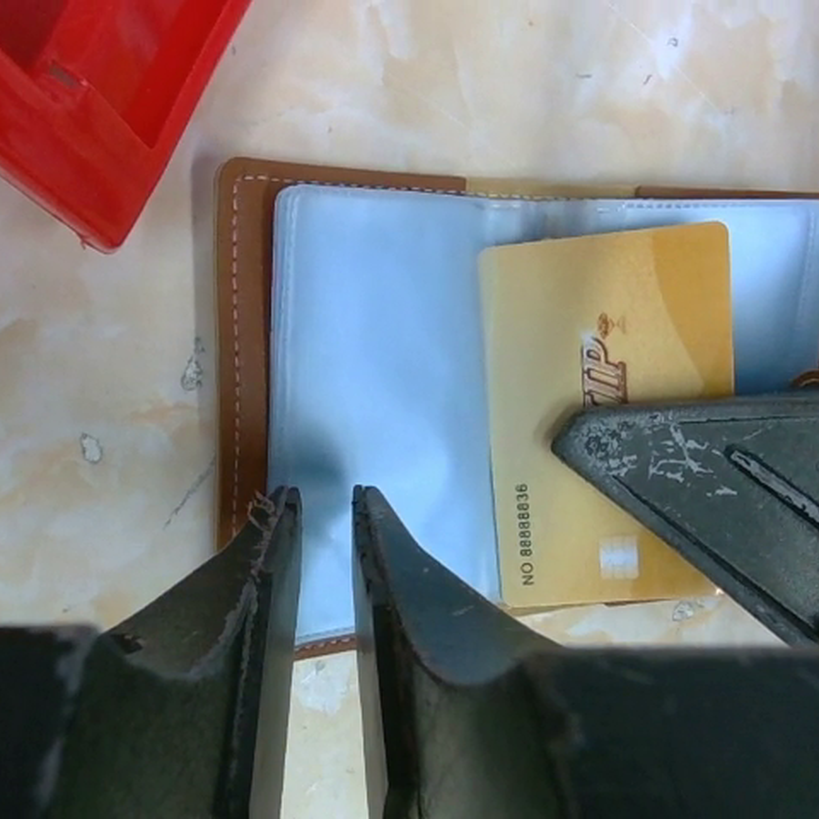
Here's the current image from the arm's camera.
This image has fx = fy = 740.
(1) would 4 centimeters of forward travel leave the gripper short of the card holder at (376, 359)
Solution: no
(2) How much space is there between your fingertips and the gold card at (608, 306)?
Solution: approx. 7.6 centimeters
